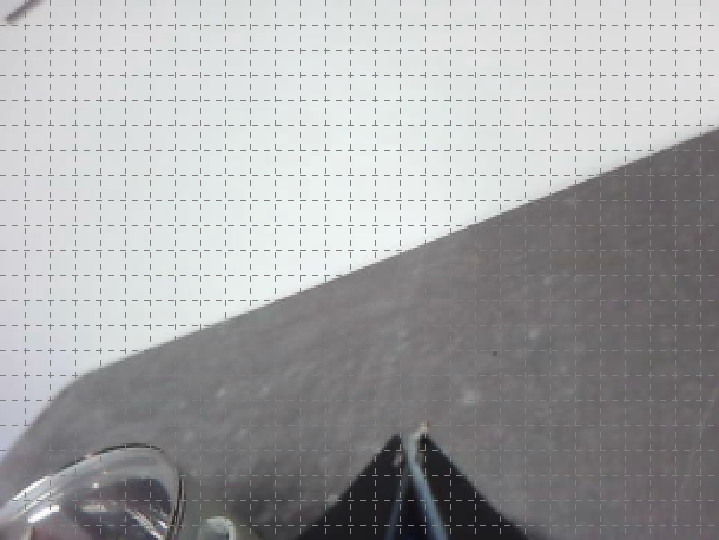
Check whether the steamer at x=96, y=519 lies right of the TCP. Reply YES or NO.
NO
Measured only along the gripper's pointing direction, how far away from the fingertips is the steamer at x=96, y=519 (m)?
0.27
